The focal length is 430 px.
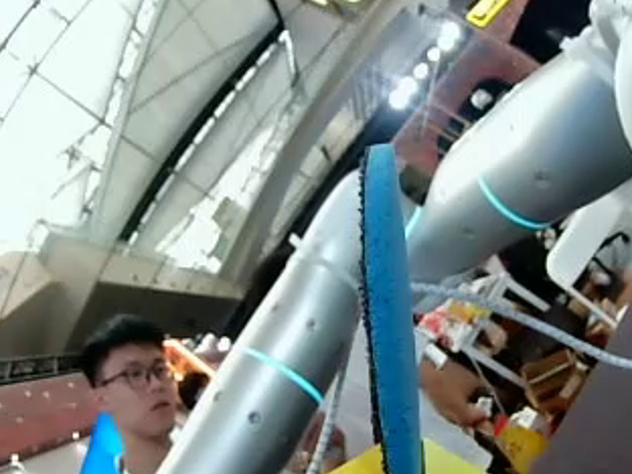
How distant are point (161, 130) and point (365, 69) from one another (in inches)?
132.24

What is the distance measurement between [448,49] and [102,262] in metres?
5.878

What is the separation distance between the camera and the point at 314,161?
736.2 cm

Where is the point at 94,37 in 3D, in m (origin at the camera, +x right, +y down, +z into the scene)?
(-2.460, -2.132, 3.762)

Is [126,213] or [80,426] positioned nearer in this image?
[80,426]

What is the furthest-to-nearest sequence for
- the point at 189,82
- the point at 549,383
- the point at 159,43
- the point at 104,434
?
the point at 189,82 → the point at 159,43 → the point at 549,383 → the point at 104,434

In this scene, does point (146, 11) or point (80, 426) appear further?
point (146, 11)

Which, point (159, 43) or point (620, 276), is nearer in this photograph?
point (620, 276)

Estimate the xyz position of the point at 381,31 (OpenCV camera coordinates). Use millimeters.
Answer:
(878, -3257, 6137)

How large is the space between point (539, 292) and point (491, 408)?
33.84 inches

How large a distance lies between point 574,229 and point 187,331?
6.669 m

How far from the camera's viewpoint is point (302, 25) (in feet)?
20.477

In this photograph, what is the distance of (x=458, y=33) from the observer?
19.333 feet

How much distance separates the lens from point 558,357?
6.471ft

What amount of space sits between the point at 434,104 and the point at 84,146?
16.722ft

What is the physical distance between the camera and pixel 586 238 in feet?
4.620

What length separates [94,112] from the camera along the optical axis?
14.009 ft

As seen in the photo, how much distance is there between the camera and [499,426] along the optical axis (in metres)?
1.887

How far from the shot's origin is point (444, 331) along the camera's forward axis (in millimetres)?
2763

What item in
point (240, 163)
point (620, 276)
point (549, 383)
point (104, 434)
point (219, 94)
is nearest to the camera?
point (104, 434)

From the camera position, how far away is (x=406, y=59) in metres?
6.487

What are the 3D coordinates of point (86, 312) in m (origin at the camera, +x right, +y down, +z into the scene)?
(-3.150, 0.895, 5.106)

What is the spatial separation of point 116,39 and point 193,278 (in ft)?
13.103
